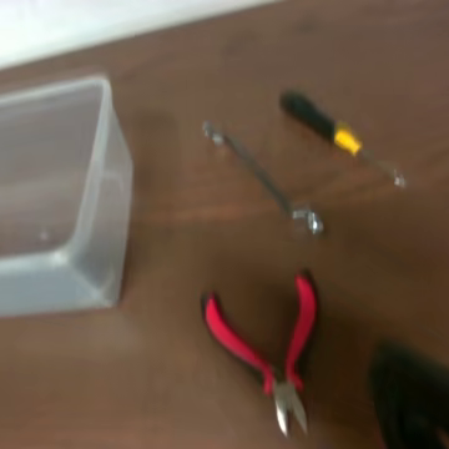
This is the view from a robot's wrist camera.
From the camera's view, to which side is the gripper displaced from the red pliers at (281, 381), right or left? Left.
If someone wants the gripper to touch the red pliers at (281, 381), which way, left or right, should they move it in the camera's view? Right.
